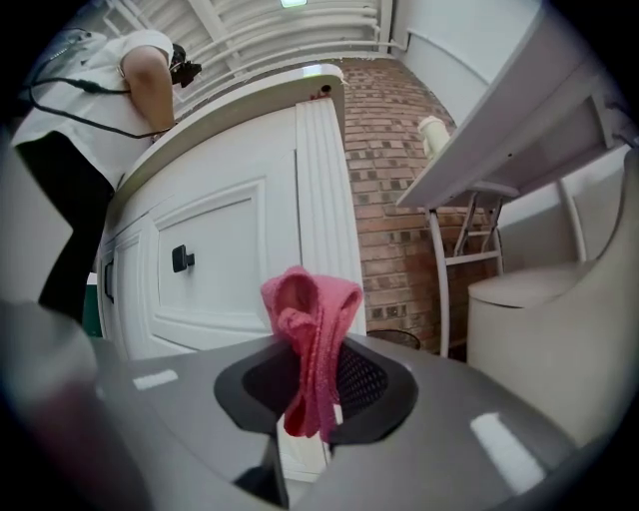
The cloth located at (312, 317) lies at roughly eight centimetres from the camera.
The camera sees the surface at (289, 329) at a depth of eight centimetres.
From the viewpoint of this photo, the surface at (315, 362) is eight centimetres away.
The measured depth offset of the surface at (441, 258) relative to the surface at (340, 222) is thirty-one centimetres.
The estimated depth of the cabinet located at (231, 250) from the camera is fifteen centimetres.
